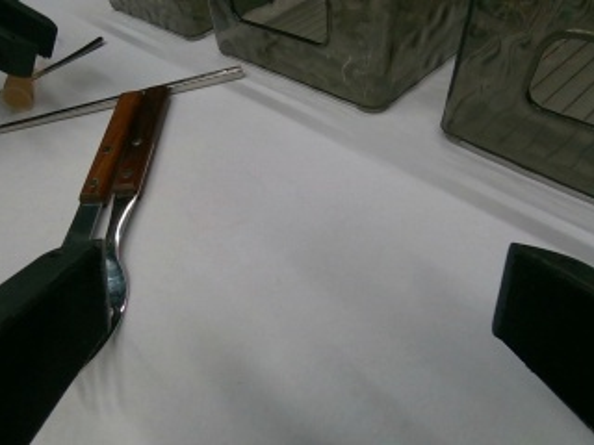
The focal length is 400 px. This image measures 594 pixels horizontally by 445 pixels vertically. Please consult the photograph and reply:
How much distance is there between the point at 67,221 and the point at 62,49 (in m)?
0.229

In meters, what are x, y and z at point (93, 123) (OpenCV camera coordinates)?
(-0.136, -0.067, 0.258)

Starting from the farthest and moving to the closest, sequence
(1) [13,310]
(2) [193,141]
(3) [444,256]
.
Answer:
1. (2) [193,141]
2. (3) [444,256]
3. (1) [13,310]

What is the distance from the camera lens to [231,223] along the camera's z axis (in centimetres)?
18.8

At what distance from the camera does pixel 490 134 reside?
7.73 inches

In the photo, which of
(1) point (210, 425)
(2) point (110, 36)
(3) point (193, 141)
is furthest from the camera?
(2) point (110, 36)

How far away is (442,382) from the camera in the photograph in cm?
13.5

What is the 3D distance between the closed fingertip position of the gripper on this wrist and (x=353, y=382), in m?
0.057

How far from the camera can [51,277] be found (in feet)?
0.219

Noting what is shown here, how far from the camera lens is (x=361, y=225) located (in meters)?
0.180

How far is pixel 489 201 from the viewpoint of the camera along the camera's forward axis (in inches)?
7.22

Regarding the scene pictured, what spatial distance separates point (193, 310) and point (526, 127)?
16.1 centimetres

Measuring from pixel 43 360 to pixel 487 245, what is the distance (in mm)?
158

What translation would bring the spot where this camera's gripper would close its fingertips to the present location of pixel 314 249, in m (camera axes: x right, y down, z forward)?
(0.009, 0.005, 0.061)

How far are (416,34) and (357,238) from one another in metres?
0.121

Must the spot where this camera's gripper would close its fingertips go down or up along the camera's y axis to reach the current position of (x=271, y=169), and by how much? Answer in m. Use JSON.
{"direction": "up", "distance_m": 0.034}

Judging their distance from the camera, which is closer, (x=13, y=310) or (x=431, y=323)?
(x=13, y=310)

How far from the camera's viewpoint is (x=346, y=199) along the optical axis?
19.1cm

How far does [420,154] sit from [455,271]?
69 millimetres

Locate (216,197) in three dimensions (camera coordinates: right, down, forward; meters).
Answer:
(-0.041, -0.013, 0.200)

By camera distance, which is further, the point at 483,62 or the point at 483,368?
the point at 483,62

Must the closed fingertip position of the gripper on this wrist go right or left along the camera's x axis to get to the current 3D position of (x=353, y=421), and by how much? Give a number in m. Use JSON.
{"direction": "right", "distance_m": 0.019}

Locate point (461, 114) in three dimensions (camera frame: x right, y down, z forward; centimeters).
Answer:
(7.8, -5.2, 20.0)

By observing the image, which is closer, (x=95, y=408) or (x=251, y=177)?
(x=95, y=408)

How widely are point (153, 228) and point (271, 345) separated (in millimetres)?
85

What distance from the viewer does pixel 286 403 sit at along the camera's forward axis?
0.134 metres

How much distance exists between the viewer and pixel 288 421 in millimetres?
130
